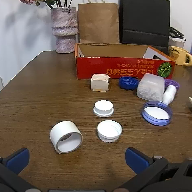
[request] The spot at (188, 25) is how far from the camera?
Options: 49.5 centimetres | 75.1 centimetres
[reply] 75.1 centimetres
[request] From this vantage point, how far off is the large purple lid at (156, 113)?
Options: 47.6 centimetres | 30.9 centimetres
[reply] 30.9 centimetres
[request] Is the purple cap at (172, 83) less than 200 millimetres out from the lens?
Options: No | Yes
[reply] No
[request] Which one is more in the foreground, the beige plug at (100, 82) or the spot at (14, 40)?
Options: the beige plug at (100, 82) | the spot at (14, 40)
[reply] the beige plug at (100, 82)
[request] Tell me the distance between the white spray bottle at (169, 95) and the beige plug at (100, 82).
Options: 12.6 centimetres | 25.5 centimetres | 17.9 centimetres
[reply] 17.9 centimetres
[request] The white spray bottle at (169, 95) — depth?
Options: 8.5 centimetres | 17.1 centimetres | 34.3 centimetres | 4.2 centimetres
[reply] 34.3 centimetres
